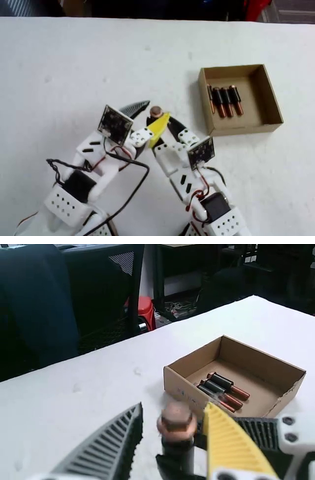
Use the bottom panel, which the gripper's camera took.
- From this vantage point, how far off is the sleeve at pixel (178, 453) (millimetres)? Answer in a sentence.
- The camera is separated from the sleeve at pixel (178, 453) by 130 millimetres.
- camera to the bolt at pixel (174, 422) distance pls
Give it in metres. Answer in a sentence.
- Looking through the camera, the bolt at pixel (174, 422) is about 0.129 metres away.
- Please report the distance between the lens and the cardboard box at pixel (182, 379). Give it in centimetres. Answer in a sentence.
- The cardboard box at pixel (182, 379) has a depth from the camera of 38.9 centimetres.
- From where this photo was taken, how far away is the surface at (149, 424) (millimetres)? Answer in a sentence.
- Measured from the camera, the surface at (149, 424) is 388 millimetres away.
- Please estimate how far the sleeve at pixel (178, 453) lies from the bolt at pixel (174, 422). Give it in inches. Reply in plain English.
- Straight-line distance, the sleeve at pixel (178, 453) to the bolt at pixel (174, 422): 0.7 inches.
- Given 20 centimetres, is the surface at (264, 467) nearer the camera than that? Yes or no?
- yes
